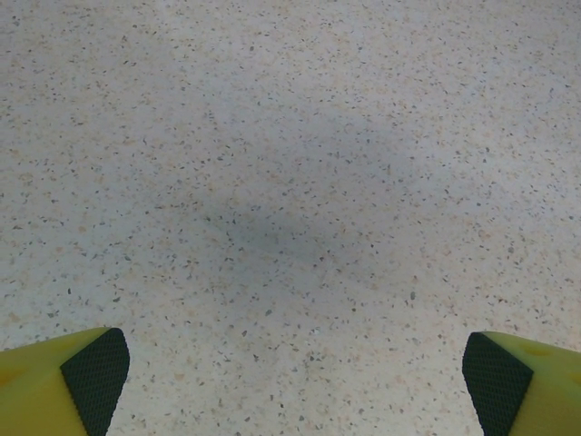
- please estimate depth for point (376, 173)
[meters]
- The distance between the lens and point (376, 173) is 0.265m.
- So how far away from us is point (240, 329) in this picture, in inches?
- Point (240, 329) has a depth from the camera of 8.4in.
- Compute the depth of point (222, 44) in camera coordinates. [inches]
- The camera sees point (222, 44) at a depth of 11.7in.
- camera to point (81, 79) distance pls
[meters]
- Relative to the camera, point (81, 79) sits at a depth of 0.270m.
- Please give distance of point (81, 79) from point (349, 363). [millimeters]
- Point (81, 79) and point (349, 363) are 284mm apart.
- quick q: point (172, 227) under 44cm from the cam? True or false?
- True.
